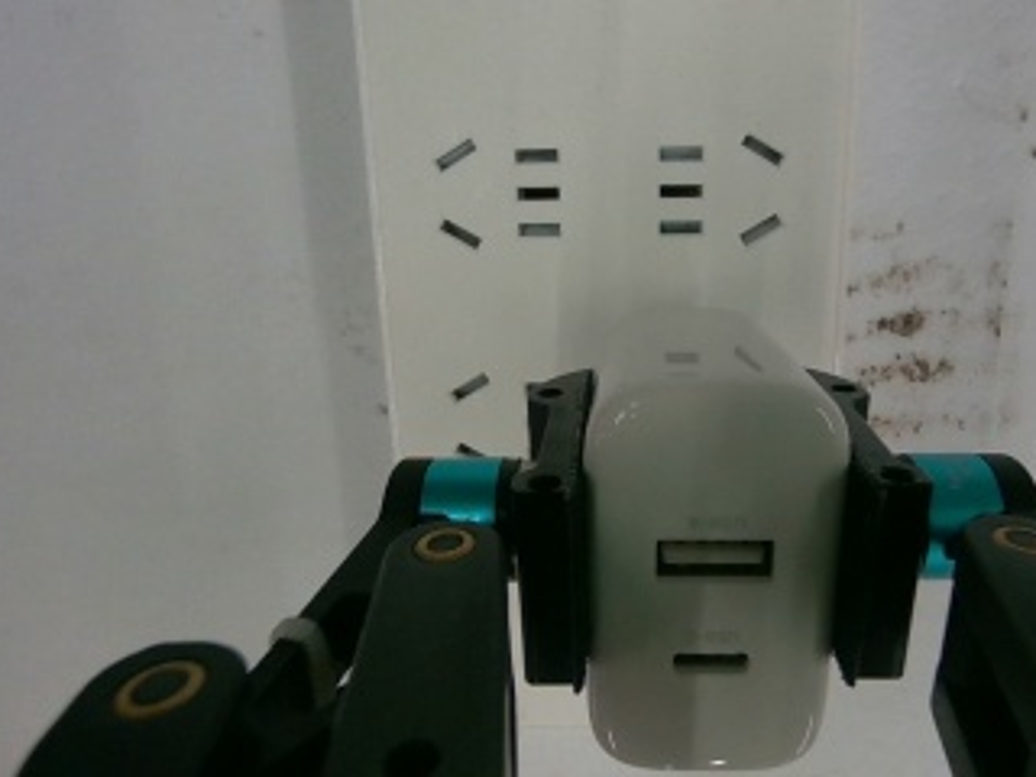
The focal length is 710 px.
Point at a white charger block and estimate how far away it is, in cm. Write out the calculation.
Position in the image: (717, 438)
Opposite edges: (594, 540), (836, 540)
Apparent size = 836 - 594 = 242 px
Physical size: about 2.8 cm
Distance from the camera = focal length * physical size / apparent size = 710 * 2.8 / 242 = 8.2 cm
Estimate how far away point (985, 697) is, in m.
0.07
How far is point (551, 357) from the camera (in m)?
0.13
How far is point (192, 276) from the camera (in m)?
0.16
